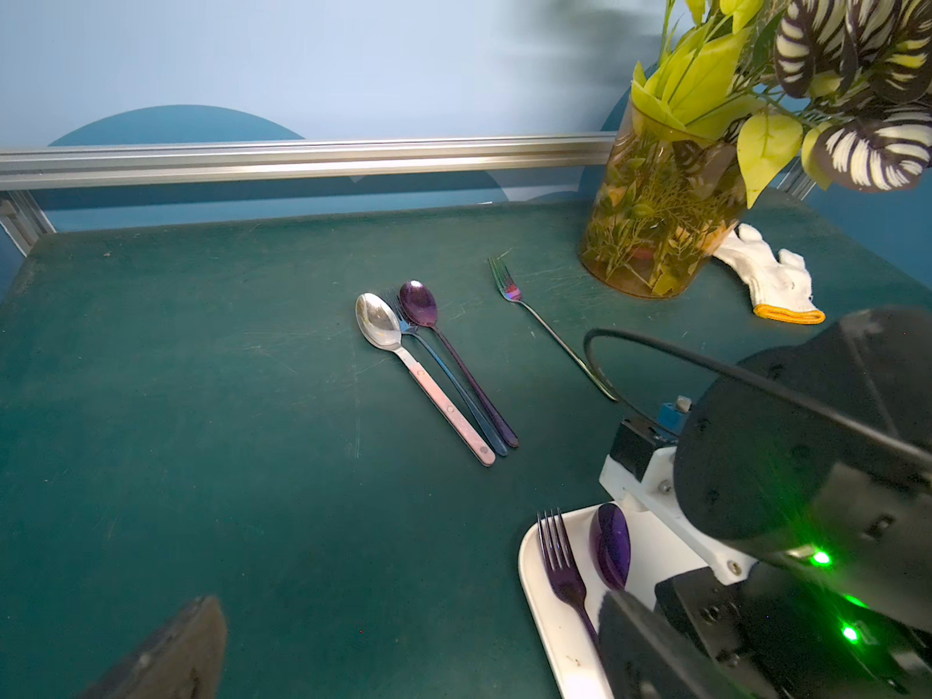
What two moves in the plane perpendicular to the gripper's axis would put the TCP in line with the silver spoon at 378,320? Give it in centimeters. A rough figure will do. Go 3 centimeters left and 4 centimeters down.
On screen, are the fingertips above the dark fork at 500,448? No.
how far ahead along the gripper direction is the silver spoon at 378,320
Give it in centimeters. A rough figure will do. The silver spoon at 378,320: 30 centimeters.
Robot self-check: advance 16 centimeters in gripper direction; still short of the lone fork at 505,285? yes
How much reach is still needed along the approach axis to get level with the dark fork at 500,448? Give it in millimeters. 207 millimeters along the approach axis.
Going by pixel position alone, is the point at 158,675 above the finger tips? No.
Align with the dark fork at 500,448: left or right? Right, that's it.
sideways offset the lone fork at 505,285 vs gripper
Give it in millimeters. 110 millimeters right.
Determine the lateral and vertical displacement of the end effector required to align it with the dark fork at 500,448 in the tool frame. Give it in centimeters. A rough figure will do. Shift 7 centimeters right and 12 centimeters down.
